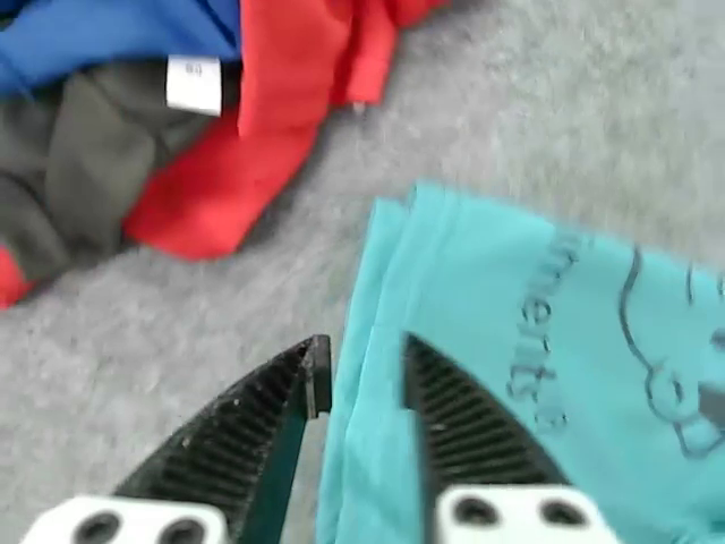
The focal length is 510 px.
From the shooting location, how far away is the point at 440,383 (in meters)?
0.112

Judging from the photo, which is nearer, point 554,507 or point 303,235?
point 554,507

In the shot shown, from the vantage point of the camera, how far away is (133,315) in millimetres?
204

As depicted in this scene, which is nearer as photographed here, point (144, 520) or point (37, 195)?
point (144, 520)

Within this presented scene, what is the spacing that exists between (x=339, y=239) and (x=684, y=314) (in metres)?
0.150

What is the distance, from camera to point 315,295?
0.690ft

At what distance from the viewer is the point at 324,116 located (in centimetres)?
21.1

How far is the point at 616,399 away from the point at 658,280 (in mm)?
53

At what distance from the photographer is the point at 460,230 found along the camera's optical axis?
0.212m

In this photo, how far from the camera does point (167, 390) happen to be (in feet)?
0.668

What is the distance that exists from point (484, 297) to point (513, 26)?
114 millimetres

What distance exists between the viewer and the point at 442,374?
0.379ft

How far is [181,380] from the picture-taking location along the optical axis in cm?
20.5

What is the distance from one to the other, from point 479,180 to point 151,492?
174mm

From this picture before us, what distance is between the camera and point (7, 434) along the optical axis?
0.198 meters

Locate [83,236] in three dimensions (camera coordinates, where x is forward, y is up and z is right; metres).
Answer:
(0.196, 0.015, -0.106)

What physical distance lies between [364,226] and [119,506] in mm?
153

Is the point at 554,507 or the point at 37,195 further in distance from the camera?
the point at 37,195

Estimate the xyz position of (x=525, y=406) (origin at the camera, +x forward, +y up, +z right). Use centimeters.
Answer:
(21.4, -5.5, 6.8)

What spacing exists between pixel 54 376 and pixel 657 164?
0.260 m

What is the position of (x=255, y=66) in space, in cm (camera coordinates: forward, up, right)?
(14.3, 5.8, -2.9)
